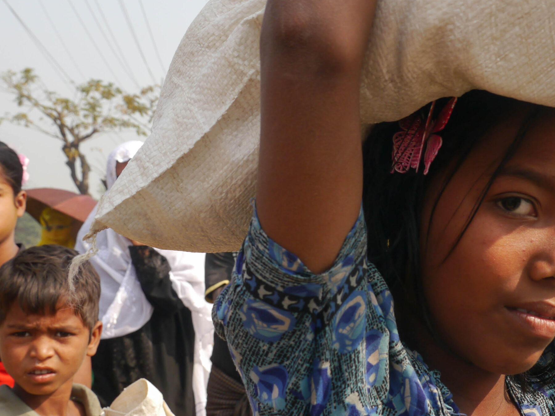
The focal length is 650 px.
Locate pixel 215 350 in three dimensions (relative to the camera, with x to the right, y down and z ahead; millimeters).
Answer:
(-262, 606, 2739)

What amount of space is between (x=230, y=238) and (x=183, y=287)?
2.48m

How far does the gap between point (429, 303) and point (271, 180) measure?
0.35 m

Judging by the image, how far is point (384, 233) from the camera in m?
1.00

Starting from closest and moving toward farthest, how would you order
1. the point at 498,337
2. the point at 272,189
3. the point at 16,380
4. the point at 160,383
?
the point at 272,189, the point at 498,337, the point at 16,380, the point at 160,383

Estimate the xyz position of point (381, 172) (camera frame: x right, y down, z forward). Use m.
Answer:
(0.16, -0.06, 1.00)

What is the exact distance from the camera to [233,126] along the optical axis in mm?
882

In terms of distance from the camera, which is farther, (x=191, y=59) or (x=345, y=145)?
(x=191, y=59)

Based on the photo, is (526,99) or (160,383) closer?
(526,99)

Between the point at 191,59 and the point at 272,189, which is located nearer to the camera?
the point at 272,189

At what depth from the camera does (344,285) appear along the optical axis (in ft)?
2.69

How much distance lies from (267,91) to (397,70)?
0.17 meters

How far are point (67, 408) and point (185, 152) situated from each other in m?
1.56

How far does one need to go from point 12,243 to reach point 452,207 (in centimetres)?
239

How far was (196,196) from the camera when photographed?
902mm

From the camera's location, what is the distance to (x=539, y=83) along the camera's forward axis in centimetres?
76

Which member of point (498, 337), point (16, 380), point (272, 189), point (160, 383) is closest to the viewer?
point (272, 189)

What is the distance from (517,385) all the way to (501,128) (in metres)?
0.50

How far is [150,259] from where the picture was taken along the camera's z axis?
3.42 metres

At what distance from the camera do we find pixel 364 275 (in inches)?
33.6

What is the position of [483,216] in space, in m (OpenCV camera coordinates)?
(0.29, 0.01, 0.89)

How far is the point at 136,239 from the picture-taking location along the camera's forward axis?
0.97m

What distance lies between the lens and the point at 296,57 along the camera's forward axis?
0.71m
